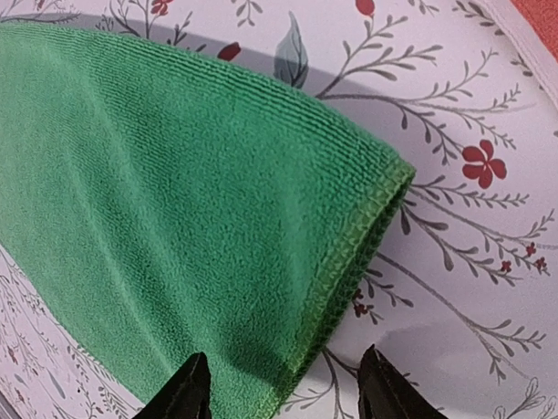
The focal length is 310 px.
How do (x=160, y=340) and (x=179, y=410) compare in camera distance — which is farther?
(x=160, y=340)

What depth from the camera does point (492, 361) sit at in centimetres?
8.0

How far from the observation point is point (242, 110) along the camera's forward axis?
8.8 cm

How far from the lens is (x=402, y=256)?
0.088m

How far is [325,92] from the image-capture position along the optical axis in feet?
0.299

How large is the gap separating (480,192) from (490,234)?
13 mm

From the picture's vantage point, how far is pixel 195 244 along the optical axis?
0.099 m

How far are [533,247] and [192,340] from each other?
12.0 cm

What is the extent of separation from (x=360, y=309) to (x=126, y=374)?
0.362 ft

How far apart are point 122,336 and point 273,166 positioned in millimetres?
100

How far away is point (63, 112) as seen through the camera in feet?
0.394

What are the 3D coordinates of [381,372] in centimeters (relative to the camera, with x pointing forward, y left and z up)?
(7.5, -2.8, -4.5)

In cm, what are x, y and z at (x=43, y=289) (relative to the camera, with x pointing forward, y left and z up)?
(13.7, 13.4, -4.6)

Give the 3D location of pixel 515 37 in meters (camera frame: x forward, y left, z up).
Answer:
(0.067, -0.074, 0.054)

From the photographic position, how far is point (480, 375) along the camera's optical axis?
3.21 inches

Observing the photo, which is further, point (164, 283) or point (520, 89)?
point (164, 283)

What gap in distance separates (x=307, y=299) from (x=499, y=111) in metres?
0.081

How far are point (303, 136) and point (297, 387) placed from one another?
88 mm

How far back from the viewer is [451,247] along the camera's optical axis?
0.273ft

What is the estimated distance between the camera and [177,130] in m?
0.098
